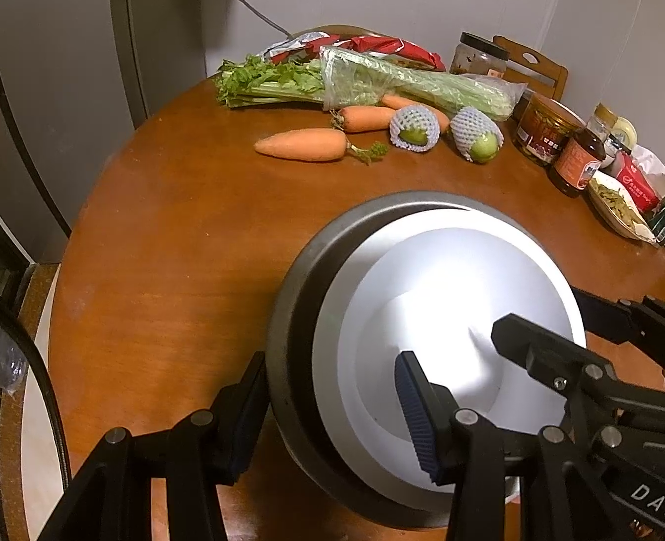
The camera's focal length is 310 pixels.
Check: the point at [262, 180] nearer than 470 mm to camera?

yes

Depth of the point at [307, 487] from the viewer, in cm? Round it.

13 cm

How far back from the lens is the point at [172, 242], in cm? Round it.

22 cm

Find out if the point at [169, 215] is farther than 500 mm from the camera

no

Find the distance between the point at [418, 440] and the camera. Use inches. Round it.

3 in

